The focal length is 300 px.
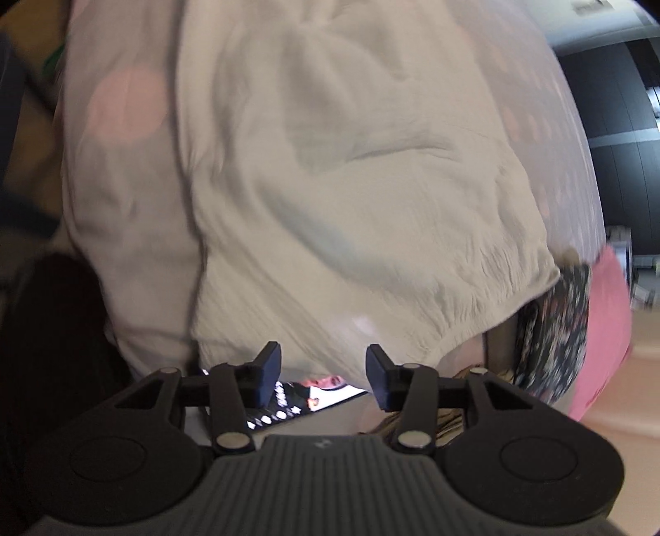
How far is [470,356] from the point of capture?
36.7 cm

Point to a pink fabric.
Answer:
(606, 330)

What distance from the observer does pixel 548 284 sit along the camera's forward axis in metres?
0.318

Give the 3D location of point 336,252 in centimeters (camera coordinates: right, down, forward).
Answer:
(1.0, -2.0, 24.6)

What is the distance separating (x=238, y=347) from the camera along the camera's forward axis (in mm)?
188

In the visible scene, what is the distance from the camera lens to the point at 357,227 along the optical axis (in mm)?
263

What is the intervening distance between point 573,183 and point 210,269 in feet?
3.429

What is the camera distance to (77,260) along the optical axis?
16.4 cm

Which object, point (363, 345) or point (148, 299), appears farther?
point (363, 345)

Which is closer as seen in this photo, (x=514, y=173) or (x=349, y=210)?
(x=349, y=210)

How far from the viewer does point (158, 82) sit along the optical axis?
0.575 feet

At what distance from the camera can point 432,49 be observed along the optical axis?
13.39 inches

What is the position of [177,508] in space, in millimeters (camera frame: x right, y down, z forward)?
(-24, 37, 35)

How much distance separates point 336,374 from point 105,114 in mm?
261

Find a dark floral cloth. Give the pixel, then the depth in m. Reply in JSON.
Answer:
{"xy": [556, 330], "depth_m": 0.350}

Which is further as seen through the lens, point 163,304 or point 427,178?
point 427,178

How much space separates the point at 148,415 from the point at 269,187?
0.173 metres

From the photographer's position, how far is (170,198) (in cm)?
18.7

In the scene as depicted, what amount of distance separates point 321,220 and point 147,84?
0.178 metres
